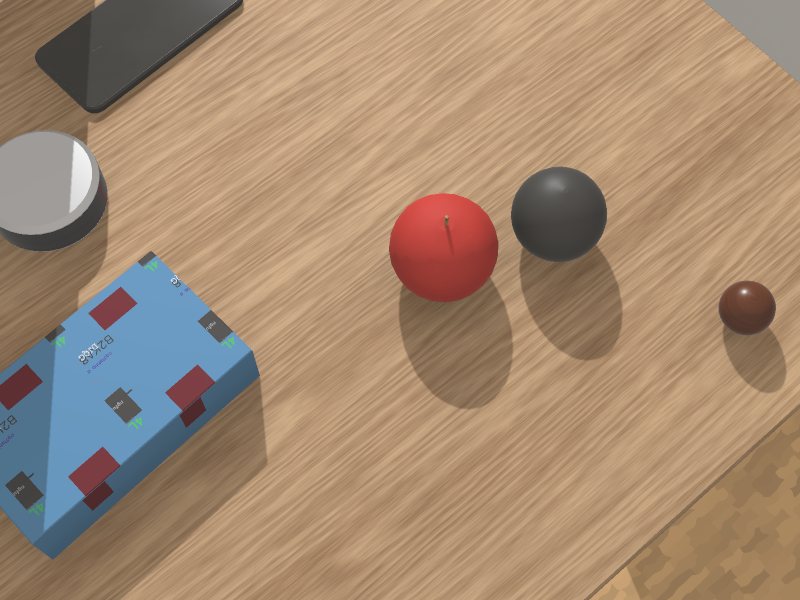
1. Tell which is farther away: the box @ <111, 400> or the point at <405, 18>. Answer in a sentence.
I think the point at <405, 18>.
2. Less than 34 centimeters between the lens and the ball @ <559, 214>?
No
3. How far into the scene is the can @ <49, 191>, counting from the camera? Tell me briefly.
Approximately 78.4 centimeters.
